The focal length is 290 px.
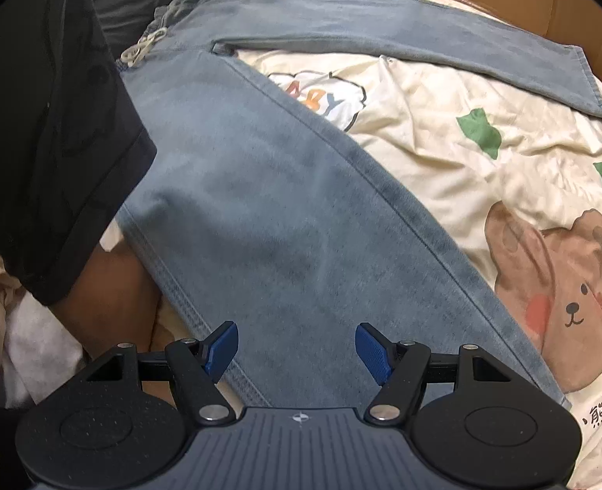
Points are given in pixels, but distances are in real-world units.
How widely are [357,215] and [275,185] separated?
79mm

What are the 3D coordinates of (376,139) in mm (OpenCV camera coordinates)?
(73, -103, 260)

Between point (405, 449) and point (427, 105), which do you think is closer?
point (405, 449)

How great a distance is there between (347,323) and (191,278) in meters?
0.138

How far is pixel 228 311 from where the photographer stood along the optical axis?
0.761 feet

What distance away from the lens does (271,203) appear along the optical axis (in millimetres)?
255

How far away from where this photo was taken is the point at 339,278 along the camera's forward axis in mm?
229

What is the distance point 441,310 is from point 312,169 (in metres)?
0.165

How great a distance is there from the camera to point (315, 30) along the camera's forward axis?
33.3cm

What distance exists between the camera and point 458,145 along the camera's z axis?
24.4cm

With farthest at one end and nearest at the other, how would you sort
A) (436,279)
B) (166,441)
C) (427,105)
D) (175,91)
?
(175,91) → (427,105) → (436,279) → (166,441)

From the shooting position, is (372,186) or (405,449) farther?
(372,186)

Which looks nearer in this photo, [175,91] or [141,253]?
[141,253]

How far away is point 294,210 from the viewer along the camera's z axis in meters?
0.250

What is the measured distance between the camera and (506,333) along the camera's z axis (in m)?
0.189

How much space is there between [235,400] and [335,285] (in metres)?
0.128

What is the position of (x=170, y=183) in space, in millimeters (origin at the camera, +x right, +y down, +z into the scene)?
(-135, -64, 273)

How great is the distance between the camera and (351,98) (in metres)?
0.286

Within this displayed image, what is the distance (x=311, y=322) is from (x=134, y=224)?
7.71 inches

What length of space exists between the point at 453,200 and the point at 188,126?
0.292m

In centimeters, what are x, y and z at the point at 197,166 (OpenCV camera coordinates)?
(-10.6, -8.2, 27.8)

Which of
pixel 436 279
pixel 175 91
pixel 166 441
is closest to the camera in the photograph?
pixel 166 441

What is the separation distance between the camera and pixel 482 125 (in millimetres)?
247
